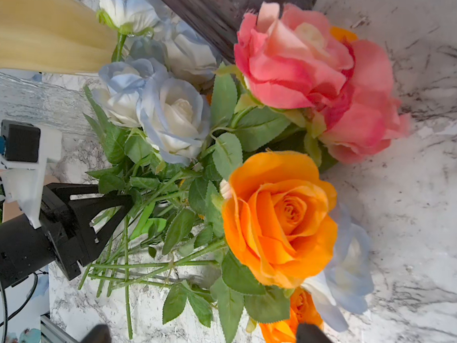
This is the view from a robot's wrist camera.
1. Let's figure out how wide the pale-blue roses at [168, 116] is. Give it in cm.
6.2 cm
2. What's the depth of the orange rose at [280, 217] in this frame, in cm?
15.7 cm
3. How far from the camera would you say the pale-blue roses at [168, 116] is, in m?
0.226 m
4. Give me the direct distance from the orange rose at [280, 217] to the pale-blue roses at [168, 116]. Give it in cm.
12.3 cm
